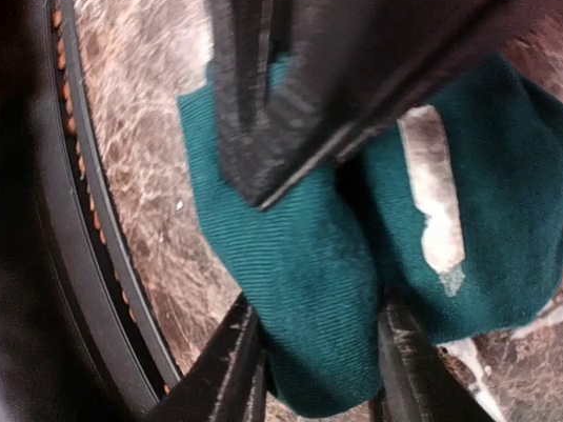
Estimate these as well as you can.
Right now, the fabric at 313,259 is 2 cm from the gripper tips.
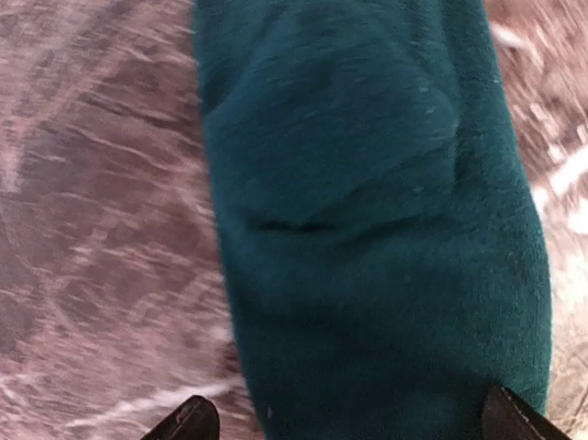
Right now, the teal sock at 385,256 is 4 cm from the gripper tips.
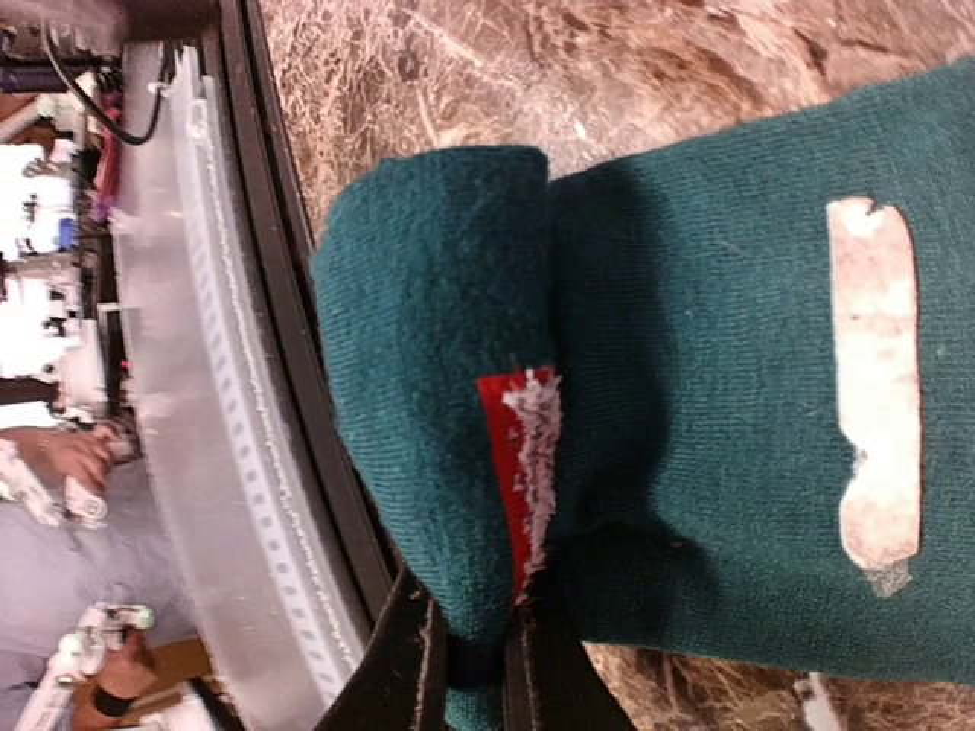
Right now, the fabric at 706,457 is 4 cm from the gripper tips.
